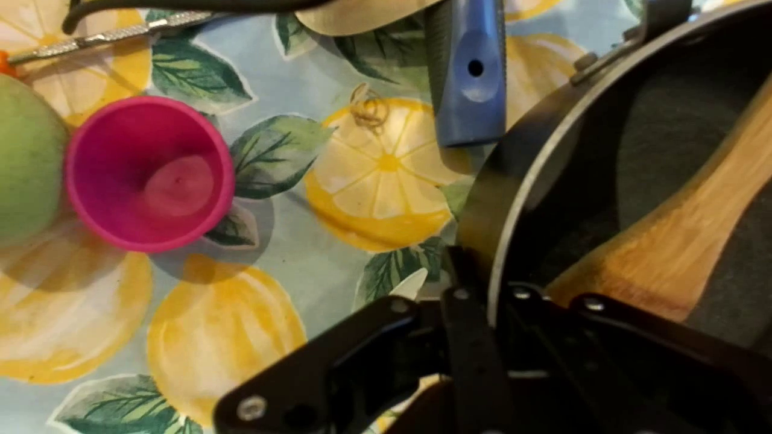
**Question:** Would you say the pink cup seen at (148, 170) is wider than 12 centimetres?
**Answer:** No.

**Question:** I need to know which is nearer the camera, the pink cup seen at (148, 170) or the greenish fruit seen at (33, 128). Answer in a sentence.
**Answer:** The greenish fruit is closest.

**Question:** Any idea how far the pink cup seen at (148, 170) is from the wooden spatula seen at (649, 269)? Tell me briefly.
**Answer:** Estimated: 19.8 centimetres.

